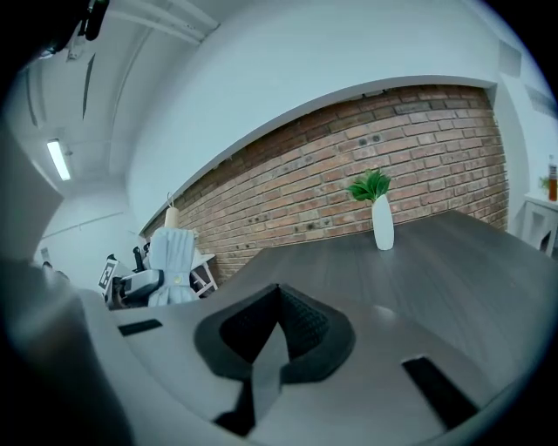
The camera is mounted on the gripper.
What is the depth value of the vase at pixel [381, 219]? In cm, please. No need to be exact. 40
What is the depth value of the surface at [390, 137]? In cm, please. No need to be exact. 47
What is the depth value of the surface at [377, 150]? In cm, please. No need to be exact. 51
